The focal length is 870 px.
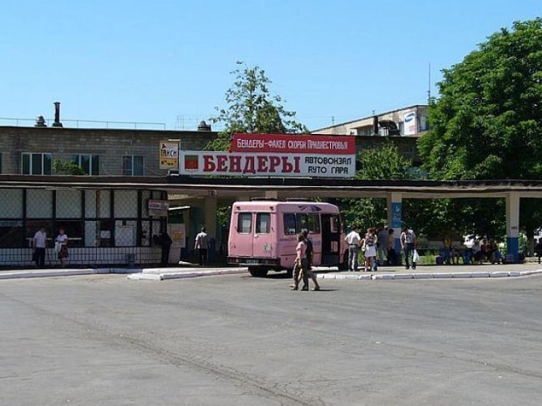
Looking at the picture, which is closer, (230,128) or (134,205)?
(134,205)

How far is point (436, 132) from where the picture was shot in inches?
2113

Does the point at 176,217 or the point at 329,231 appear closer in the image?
the point at 329,231

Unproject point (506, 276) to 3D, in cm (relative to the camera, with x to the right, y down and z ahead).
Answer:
(827, 260, 3062)

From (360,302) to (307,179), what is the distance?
17840mm

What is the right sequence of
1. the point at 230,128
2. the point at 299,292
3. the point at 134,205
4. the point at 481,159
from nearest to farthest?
the point at 299,292, the point at 134,205, the point at 481,159, the point at 230,128

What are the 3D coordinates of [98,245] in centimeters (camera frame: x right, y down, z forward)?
(-700, 173, 3545)

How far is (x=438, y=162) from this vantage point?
52.6m

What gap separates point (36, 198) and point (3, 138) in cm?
2185

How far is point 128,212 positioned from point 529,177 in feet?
75.8

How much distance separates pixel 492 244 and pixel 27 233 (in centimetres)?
2118

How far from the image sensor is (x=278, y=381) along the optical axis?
9.92m

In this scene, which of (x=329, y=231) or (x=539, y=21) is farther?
(x=539, y=21)

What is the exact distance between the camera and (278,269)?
1178 inches

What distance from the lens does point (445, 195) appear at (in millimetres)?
42617

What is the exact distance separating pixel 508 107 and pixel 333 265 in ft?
69.1

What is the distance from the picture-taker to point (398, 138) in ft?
209

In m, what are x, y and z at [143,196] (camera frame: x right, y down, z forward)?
(-5.31, -0.26, 36.25)

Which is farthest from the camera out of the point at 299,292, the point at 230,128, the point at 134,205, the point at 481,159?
the point at 230,128

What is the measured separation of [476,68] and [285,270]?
83.2 feet

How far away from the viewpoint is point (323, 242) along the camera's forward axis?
105 ft

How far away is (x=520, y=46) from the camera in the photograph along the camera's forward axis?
49091 mm

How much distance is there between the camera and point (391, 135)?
2639 inches
